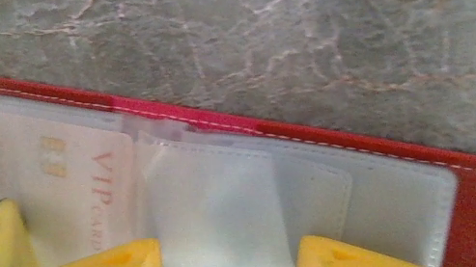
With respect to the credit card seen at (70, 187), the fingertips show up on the right side of the frame.
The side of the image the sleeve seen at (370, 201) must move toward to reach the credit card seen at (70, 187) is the left.
